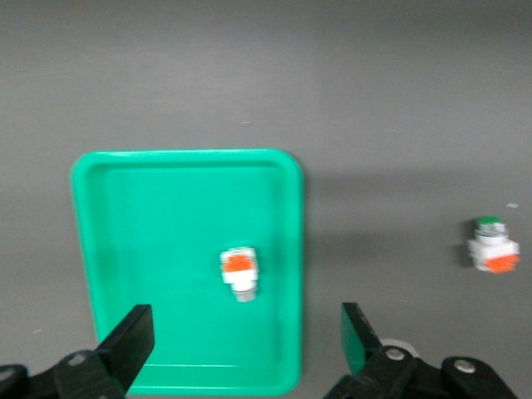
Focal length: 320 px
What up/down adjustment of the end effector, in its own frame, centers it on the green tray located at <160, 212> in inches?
1.2 inches up
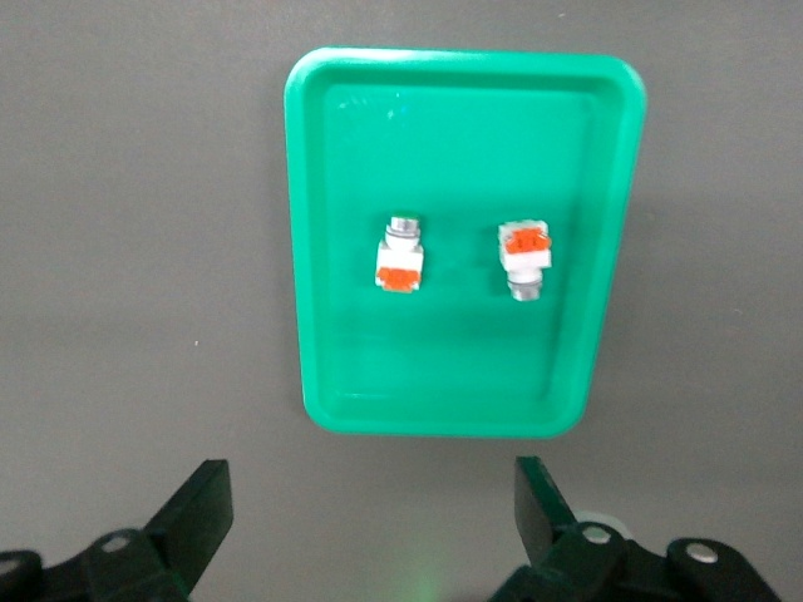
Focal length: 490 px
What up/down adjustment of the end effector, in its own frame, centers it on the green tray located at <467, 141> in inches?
6.9 inches up
